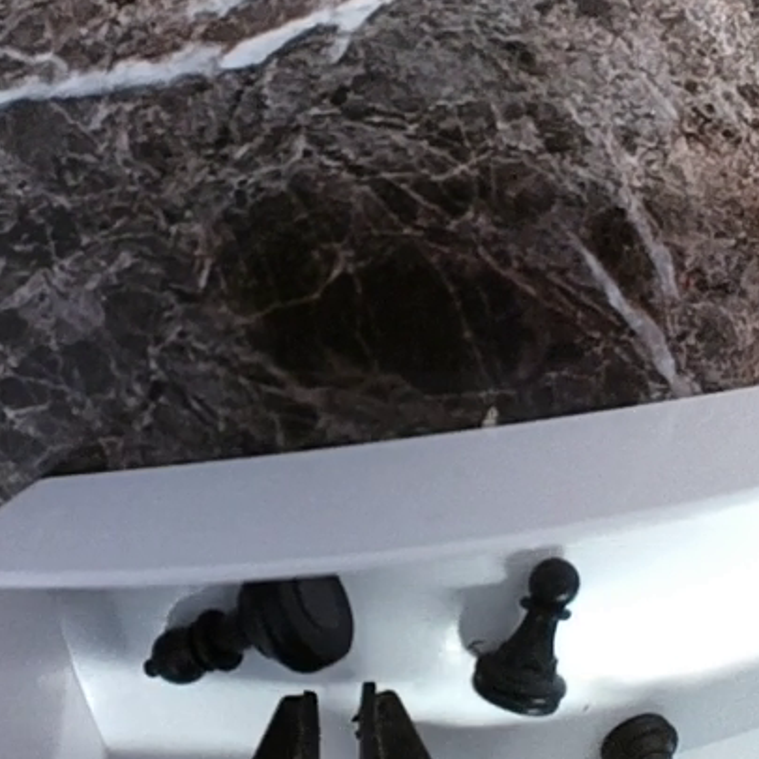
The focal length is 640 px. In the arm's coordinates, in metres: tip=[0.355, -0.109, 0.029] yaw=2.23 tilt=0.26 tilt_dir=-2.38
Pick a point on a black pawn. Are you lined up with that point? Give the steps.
Black pawn: pixel (518, 679)
Spot straight below the gripper: (342, 674)
Offset right in the image ≈ 0.028 m
Offset up in the image ≈ 0.005 m
Image right, in the arm's axes = (cos(yaw), sin(yaw)) = (cos(2.23), sin(2.23)) = (-0.612, 0.790)
Image up, in the arm's axes = (-sin(yaw), cos(yaw)) = (-0.790, -0.612)
Move = offset right × image right + offset up × image up = 0.028 × (-0.612, 0.790) + 0.005 × (-0.790, -0.612) = (-0.021, 0.019) m
New position = tip + move = (0.355, -0.109) + (-0.021, 0.019) = (0.334, -0.090) m
Distance to move = √((-0.021)² + 0.019²) = 0.028 m
Lined up (within 0.02 m)? 0.028 ≥ 0.02, so no
